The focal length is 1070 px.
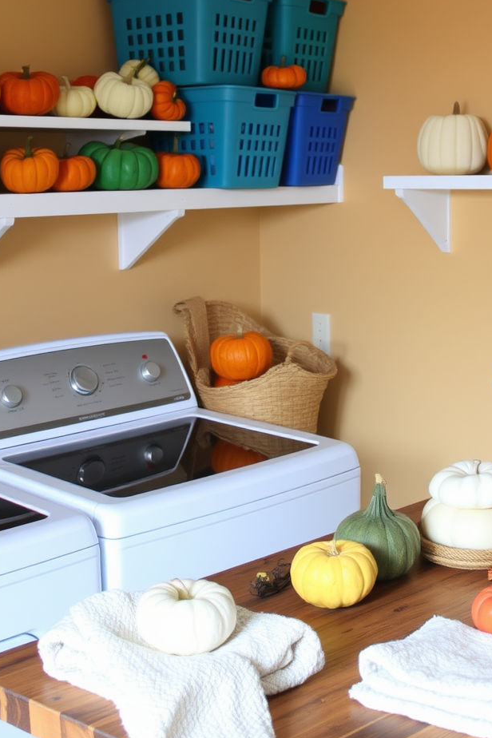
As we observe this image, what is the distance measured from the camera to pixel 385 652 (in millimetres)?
1265

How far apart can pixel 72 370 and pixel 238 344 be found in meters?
0.46

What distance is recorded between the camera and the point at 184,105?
2738 millimetres

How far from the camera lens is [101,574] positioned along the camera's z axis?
6.70ft

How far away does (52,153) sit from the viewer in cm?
241

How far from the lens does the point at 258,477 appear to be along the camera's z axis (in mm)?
2265

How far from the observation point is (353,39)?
9.92ft

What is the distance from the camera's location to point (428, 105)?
2874mm

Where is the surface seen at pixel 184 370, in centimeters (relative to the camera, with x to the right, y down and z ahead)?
(-17, 0, 297)

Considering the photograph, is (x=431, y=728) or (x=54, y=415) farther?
(x=54, y=415)

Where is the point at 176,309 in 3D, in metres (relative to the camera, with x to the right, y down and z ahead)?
(-0.19, -0.17, 3.00)

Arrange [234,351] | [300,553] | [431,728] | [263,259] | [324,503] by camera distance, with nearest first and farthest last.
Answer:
[431,728] < [300,553] < [324,503] < [234,351] < [263,259]

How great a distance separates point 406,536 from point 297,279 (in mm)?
1765

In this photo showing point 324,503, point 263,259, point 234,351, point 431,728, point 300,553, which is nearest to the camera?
point 431,728

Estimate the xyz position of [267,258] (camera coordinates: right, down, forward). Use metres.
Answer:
(0.07, -0.35, 3.35)

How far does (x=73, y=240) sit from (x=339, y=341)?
88cm

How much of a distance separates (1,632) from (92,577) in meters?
0.20

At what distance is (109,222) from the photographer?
288cm

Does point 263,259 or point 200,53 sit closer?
point 200,53

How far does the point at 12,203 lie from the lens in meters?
2.33

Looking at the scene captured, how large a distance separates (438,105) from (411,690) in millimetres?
1983

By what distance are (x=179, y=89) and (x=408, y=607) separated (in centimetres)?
169
